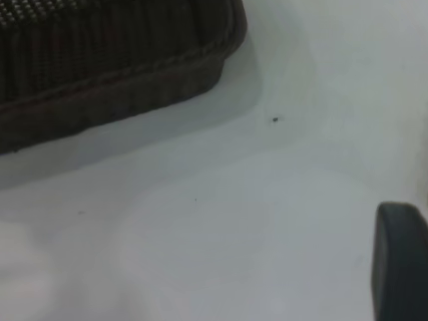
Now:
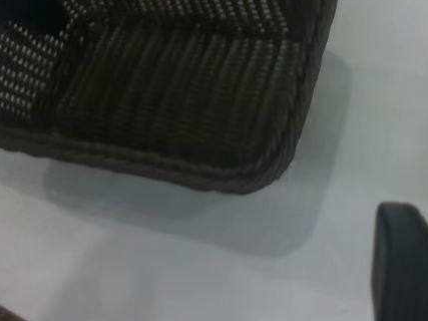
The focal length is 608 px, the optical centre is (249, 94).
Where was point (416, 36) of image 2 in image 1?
[391, 37]
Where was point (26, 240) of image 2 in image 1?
[0, 247]
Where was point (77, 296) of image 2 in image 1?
[53, 303]
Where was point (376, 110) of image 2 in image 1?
[352, 111]
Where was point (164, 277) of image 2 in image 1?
[141, 282]
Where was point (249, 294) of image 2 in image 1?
[226, 297]
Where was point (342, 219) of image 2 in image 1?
[319, 219]
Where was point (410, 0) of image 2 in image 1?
[385, 1]
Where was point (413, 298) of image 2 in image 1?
on the gripper
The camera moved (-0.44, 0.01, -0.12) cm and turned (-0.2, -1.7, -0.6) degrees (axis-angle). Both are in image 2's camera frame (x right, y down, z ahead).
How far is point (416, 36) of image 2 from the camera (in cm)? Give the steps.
Match in image 1: (391, 37)
Lens distortion: small
Without the rotation = (391, 37) rotated by (0.2, 1.7, 0.6) degrees = (411, 36)
Parallax in x = 411 - 416 = -5 px, too small to triangulate
Depth by eye ≈ 55.7 cm
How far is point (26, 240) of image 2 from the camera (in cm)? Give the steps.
Match in image 1: (0, 247)
Lens distortion: small
Without the rotation = (0, 247) rotated by (0.2, 1.7, 0.6) degrees = (19, 240)
Parallax in x = 19 - 26 = -7 px, too small to triangulate
Depth by eye ≈ 51.0 cm
